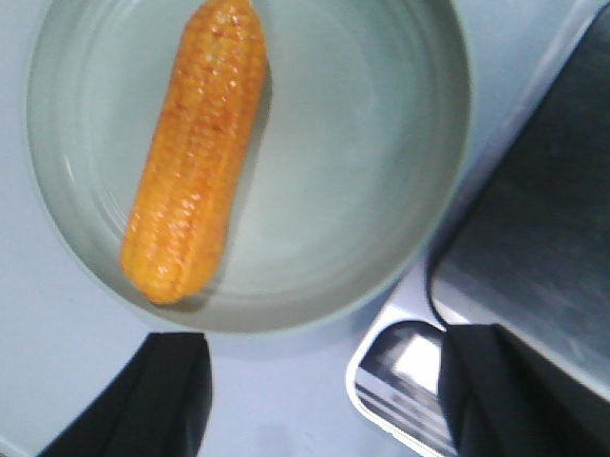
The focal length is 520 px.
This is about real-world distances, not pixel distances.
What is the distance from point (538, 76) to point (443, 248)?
7.2 centimetres

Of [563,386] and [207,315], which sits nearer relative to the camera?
[563,386]

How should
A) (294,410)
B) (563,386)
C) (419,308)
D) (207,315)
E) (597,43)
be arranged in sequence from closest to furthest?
(563,386), (597,43), (419,308), (207,315), (294,410)

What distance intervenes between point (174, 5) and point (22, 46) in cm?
9.0

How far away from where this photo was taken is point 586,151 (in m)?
0.18

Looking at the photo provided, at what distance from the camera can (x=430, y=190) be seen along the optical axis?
213mm

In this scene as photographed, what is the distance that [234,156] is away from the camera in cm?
21.8

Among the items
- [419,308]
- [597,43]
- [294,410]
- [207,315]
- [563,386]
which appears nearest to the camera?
[563,386]

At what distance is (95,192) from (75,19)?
0.258 ft

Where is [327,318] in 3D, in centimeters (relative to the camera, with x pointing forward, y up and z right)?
(22.0, -3.8, 1.0)

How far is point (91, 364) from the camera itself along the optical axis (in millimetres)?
280

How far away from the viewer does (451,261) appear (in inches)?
7.85

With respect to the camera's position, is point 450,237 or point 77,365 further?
point 77,365

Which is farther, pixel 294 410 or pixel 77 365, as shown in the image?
pixel 77 365

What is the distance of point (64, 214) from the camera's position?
0.805 feet

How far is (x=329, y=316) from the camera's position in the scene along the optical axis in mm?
220

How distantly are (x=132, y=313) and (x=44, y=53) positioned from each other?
131mm

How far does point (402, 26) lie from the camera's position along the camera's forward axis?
21.9 centimetres

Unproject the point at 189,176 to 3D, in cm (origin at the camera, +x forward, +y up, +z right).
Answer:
(21.3, 2.1, -4.7)

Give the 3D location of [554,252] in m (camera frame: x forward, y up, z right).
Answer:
(0.192, -0.009, 0.092)

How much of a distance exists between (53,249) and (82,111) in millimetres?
77

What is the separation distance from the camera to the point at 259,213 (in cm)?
24.6

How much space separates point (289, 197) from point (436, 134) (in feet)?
0.23
